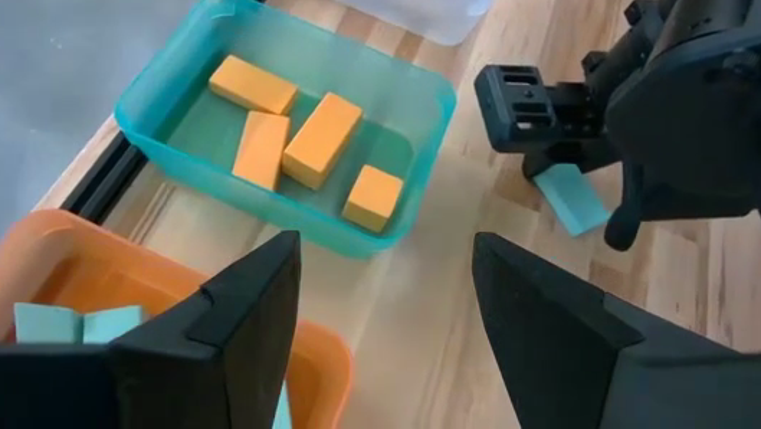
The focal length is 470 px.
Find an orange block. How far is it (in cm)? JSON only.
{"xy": [258, 160], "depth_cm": 31.9}
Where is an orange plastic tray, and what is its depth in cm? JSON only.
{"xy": [59, 262], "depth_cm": 27.4}
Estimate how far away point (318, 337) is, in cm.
23.9
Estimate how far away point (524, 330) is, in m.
0.082
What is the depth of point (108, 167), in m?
0.304
